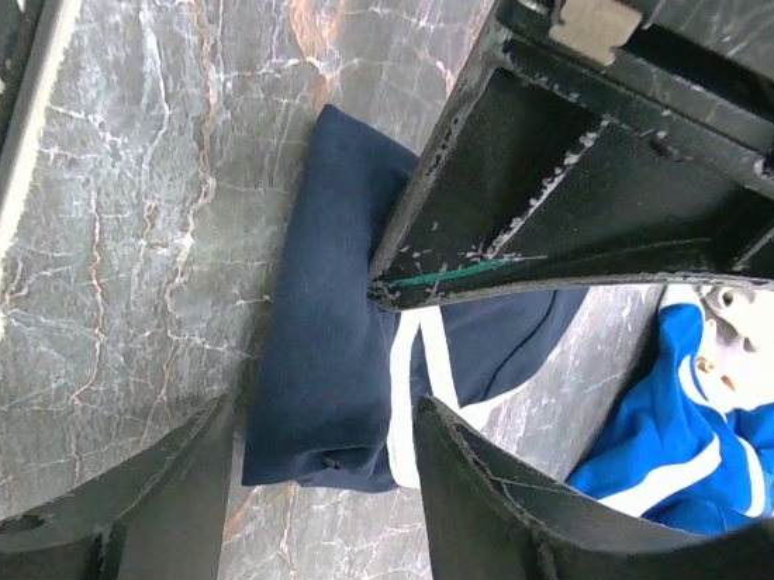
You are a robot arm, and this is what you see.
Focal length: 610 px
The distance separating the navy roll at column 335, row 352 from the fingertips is 1.6 centimetres.
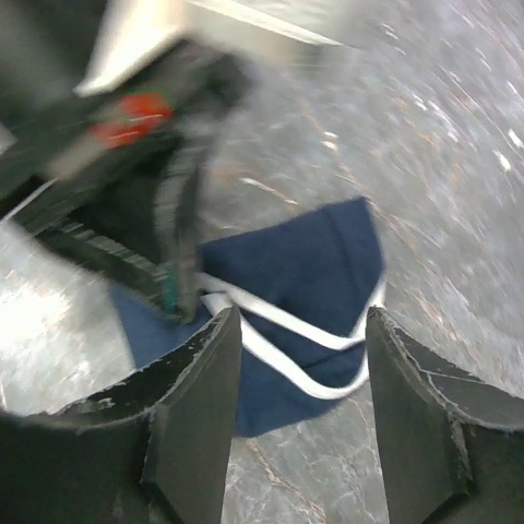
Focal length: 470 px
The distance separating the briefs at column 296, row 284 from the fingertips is 11.1 centimetres.
